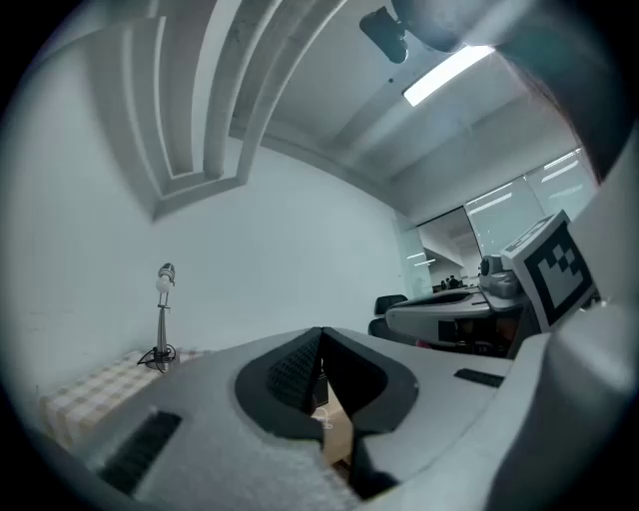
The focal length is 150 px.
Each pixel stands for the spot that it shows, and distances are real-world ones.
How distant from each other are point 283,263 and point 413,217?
2752 millimetres

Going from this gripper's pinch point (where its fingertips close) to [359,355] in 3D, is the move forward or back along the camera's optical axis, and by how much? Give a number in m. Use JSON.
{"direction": "back", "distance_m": 0.043}

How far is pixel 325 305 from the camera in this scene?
1.083 m

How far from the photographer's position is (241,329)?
0.739 metres

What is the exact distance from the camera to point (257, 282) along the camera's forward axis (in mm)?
869

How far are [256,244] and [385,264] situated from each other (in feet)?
4.640

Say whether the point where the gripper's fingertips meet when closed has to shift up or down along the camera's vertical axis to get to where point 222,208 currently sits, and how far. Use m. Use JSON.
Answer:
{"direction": "up", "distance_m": 0.363}

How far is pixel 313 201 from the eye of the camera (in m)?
1.329

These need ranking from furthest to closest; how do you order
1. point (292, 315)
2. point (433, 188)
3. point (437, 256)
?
point (437, 256) > point (433, 188) > point (292, 315)

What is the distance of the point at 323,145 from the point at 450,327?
99.83 inches

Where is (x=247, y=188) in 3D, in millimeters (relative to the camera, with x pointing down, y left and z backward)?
(-499, 538, -1007)

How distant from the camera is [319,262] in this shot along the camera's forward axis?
1164 millimetres

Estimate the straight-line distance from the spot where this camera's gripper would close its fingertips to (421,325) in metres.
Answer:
0.085

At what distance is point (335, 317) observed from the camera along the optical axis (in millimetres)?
1099

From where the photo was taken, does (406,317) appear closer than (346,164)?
Yes

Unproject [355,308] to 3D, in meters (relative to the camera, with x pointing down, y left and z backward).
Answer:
(0.465, -0.314, -1.231)

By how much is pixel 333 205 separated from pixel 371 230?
1.892 ft

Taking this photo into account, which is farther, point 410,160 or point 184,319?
point 410,160

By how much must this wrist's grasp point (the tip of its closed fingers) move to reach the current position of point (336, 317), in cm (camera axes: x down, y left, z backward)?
(43.2, -12.7, -99.2)

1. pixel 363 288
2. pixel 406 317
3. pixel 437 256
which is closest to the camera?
pixel 406 317

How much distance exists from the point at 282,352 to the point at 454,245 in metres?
6.393

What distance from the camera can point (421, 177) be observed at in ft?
7.714

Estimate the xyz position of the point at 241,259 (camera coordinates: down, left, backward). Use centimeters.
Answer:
(3.1, 47.6, -85.6)

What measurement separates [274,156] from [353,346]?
1.591m

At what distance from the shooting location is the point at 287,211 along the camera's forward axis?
3.742 ft

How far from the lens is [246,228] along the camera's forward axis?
0.926 m

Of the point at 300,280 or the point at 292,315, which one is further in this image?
the point at 300,280
